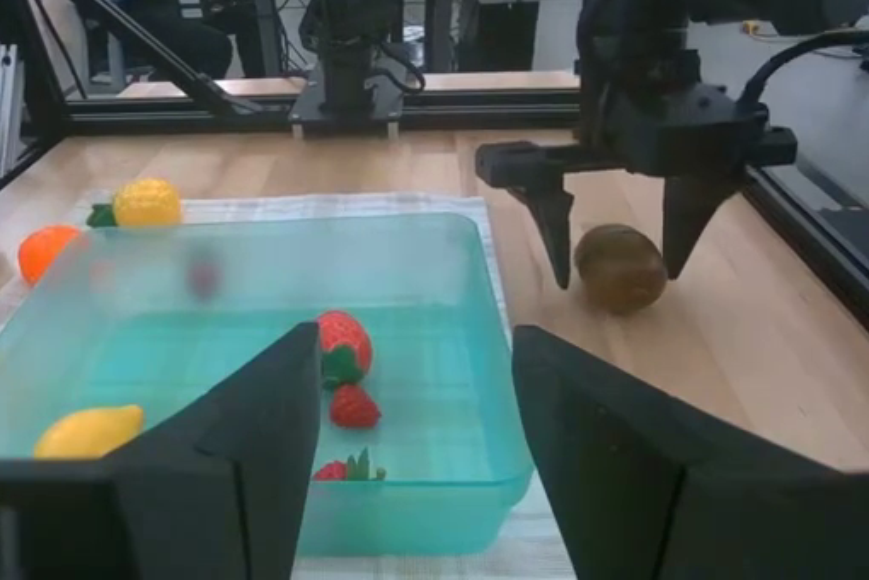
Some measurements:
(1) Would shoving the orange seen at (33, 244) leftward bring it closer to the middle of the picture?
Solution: no
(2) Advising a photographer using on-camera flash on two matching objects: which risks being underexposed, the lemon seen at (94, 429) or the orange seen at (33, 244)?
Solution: the orange
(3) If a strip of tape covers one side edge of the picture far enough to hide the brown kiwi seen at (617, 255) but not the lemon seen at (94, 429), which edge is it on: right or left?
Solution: right
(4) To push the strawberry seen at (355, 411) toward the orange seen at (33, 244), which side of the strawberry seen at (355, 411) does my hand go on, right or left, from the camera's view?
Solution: right
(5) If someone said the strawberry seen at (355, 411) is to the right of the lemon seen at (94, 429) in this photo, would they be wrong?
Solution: no
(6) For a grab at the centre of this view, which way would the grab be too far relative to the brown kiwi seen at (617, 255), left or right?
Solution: left
